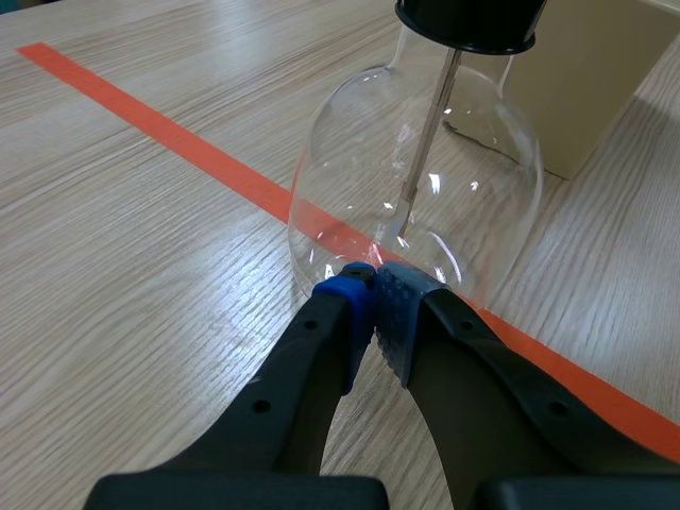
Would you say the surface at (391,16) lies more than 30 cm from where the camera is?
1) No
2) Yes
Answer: 2
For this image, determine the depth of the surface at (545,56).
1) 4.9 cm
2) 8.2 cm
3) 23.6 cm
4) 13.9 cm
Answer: 3
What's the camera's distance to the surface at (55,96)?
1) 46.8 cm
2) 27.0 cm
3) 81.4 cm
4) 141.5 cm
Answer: 2
